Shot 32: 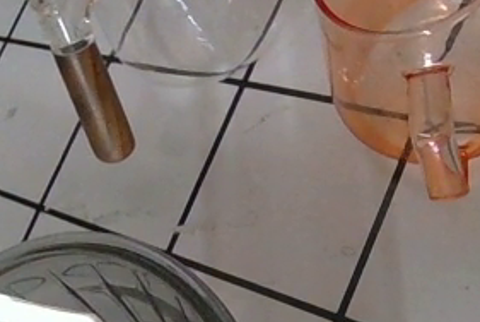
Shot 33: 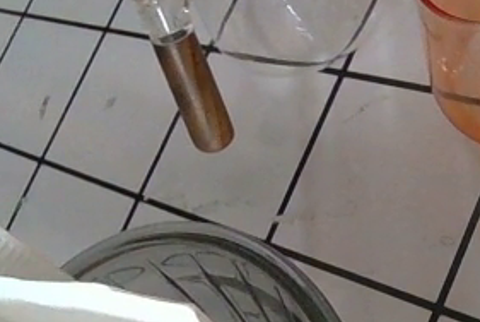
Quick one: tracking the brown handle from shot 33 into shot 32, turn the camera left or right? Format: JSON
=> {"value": "left"}
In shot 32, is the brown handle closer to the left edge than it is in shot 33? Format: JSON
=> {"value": "yes"}
